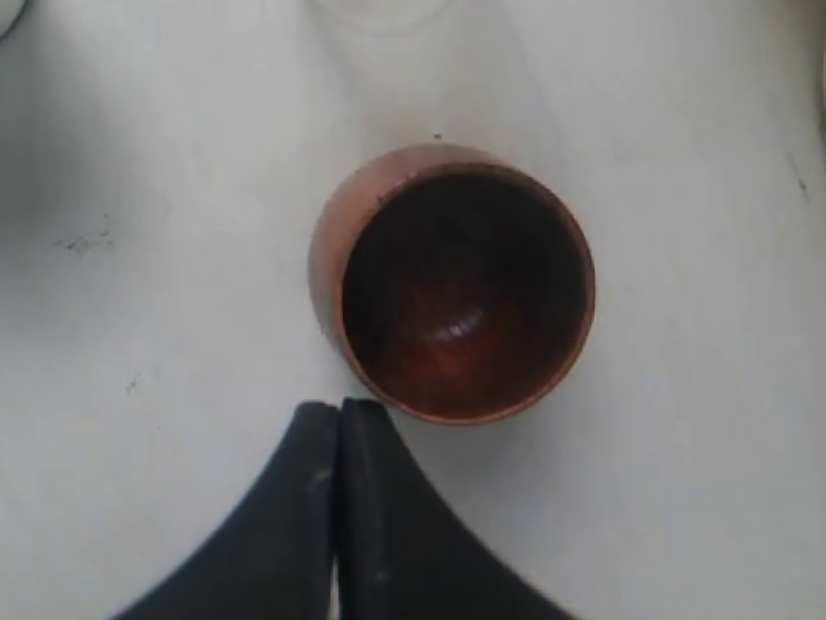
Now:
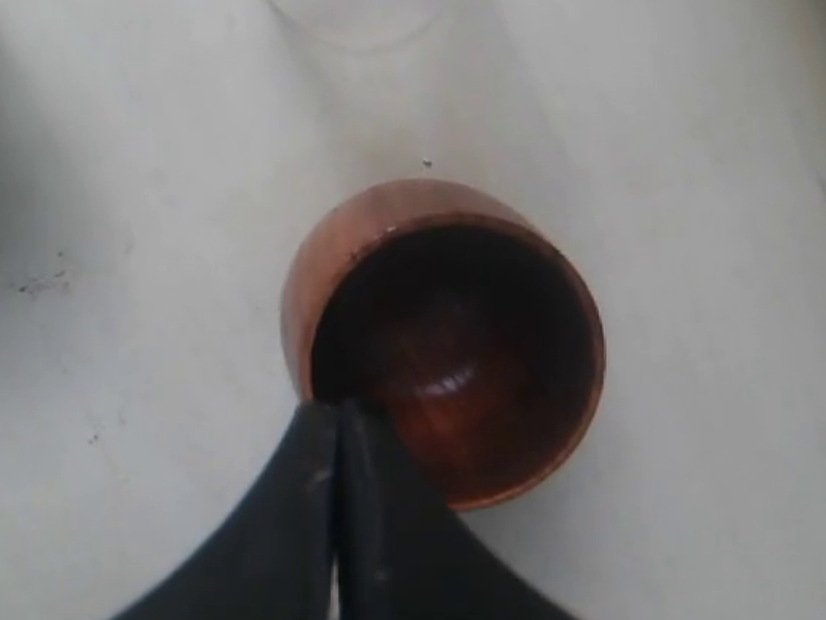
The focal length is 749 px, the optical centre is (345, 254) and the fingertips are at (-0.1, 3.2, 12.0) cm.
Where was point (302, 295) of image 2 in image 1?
[332, 239]
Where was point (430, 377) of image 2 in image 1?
[438, 324]
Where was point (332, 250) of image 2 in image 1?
[360, 197]
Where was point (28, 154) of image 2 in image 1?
[77, 125]
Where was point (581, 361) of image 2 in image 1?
[574, 295]
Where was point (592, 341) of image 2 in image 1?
[583, 274]
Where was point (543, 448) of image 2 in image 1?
[537, 373]
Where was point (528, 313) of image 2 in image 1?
[527, 261]
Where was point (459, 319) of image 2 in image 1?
[468, 265]
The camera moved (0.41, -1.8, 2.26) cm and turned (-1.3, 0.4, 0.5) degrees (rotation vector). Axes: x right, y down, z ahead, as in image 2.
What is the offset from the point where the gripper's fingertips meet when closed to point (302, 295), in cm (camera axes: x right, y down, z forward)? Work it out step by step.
Same point in image 1: (332, 239)
Lens distortion: small
Without the rotation = (332, 239) rotated by (1.3, -0.4, -0.5) degrees = (327, 222)
Parallax in y = 222 - 295 = -73 px
Pixels from centre = 222 - 254 = -32 px
Depth = (focal length * move down - pixels from centre * move ahead) / parallax = (749 * (-1.8) - (-32) * 2.26) / (-73) = (-1348.2 - (-72.32)) / (-73) = -1275.88 / (-73) = 17.5 cm
Right of the camera = (x - centre x) * depth / focal length = (302 - 345) * 17.5 / 749 = -1.0 cm
Down from the camera = (y - centre y) * depth / focal length = (295 - 254) * 17.5 / 749 = 1.0 cm
From the fingertips = (right, down, depth) - fingertips = (-1.0, 1.0, 17.5) - (-0.1, 3.2, 12.0) = (-0.9, -2.2, 5.5) cm
Would the fingertips close on that exact spot? no
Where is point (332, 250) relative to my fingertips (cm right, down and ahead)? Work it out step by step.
Same point in image 1: (360, 197)
Lens distortion: small
Without the rotation = (360, 197) rotated by (1.3, -0.4, -0.5) degrees = (354, 180)
Parallax in y = 180 - 250 = -70 px
Pixels from centre = 180 - 254 = -74 px
Depth = (focal length * move down - pixels from centre * move ahead) / parallax = (749 * (-1.8) - (-74) * 2.26) / (-70) = (-1348.2 - (-167.24)) / (-70) = -1180.96 / (-70) = 16.9 cm
Right of the camera = (x - centre x) * depth / focal length = (332 - 345) * 16.9 / 749 = -0.3 cm
Down from the camera = (y - centre y) * depth / focal length = (250 - 254) * 16.9 / 749 = -0.1 cm
From the fingertips = (right, down, depth) - fingertips = (-0.3, -0.1, 16.9) - (-0.1, 3.2, 12.0) = (-0.2, -3.3, 4.9) cm
Would the fingertips close on that exact spot? no
